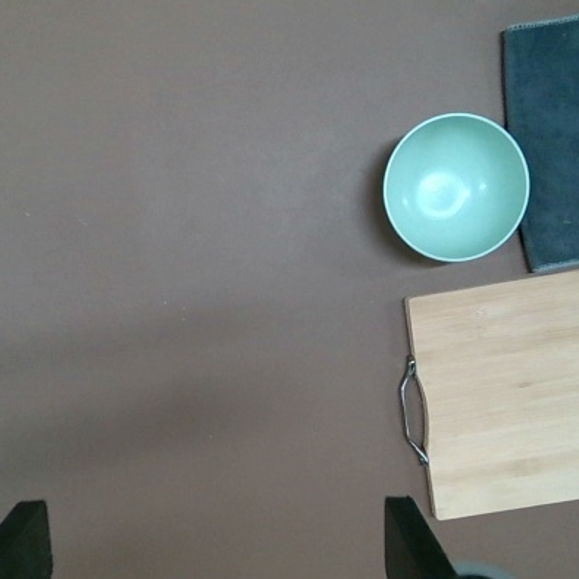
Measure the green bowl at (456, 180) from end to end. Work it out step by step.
Real size ≈ 13.5 cm
Endpoints: (456, 113), (456, 260)
Size in pixels = 260 - 113 = 147 px
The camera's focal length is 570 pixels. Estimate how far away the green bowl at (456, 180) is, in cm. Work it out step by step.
Distance from the camera = focal length · real size / size in pixels = 570 · 13.5 / 147 = 52.3 cm
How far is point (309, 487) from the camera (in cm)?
59.8
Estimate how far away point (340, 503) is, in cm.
60.0
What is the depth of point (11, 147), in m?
0.564
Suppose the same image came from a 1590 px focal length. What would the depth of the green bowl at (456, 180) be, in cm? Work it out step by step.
Distance from the camera = focal length · real size / size in pixels = 1590 · 13.5 / 147 = 146.0 cm
